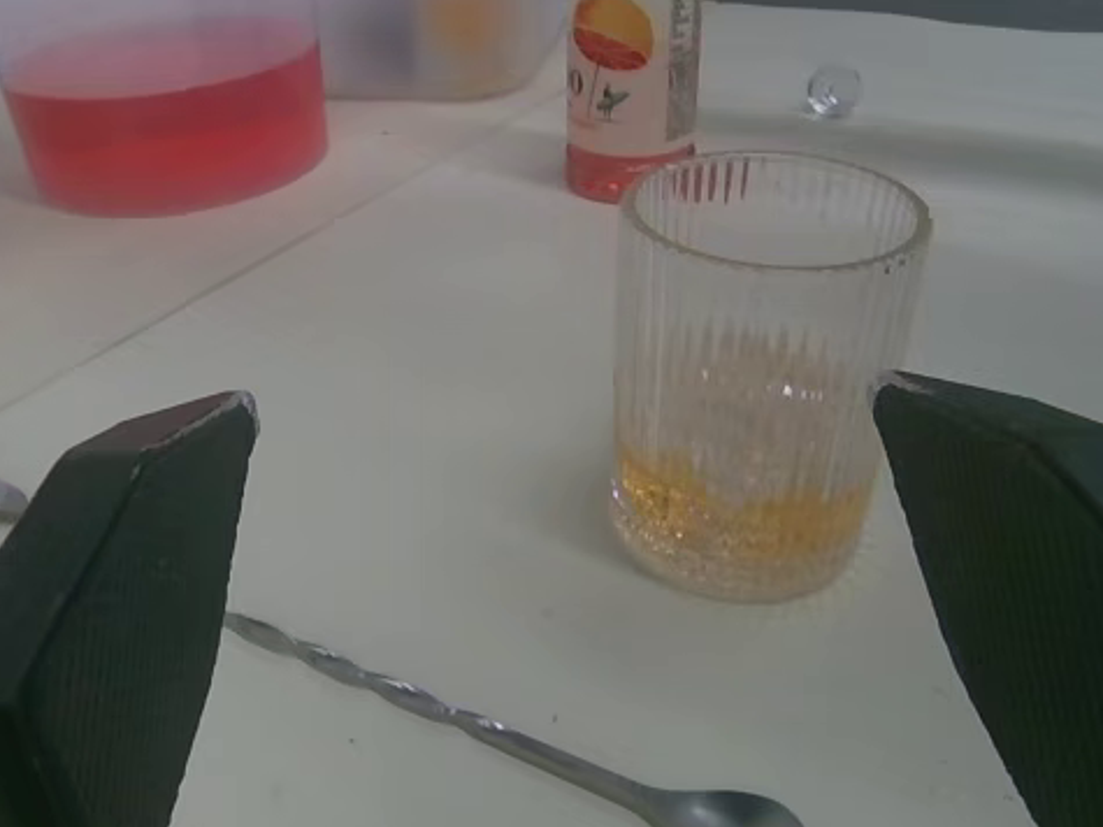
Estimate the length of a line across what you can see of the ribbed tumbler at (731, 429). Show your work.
Actual size ≈ 11.5 cm
Endpoints: (698, 594), (789, 153)
Size in pixels = √((789 - 698)² + (594 - 153)²) = 450 px
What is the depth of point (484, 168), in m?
0.49
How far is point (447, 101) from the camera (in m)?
0.59
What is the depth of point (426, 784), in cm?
19.3
